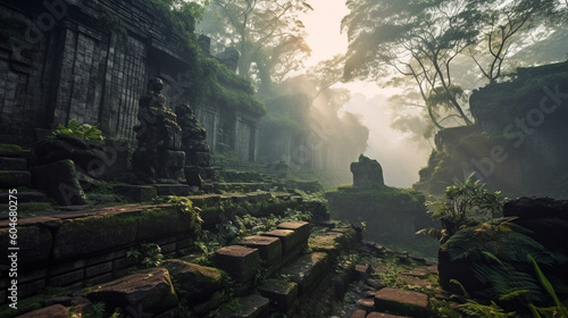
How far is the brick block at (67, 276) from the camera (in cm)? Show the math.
Opposite edges: (50, 284), (84, 273)
True size ≈ 33.0 cm
Size in the image = √((84 − 50)² + (284 − 273)²) = 36 px
Focal length ≈ 250 px
Depth = focal length × true size / size in the image = 250 × 33.0 / 36 = 229.2 cm
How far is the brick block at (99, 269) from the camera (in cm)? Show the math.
Opposite edges: (85, 273), (112, 265)
True size ≈ 28.6 cm
Size in the image = √((112 − 85)² + (273 − 265)²) = 28 px
Depth = focal length × true size / size in the image = 250 × 28.6 / 28 = 255.4 cm
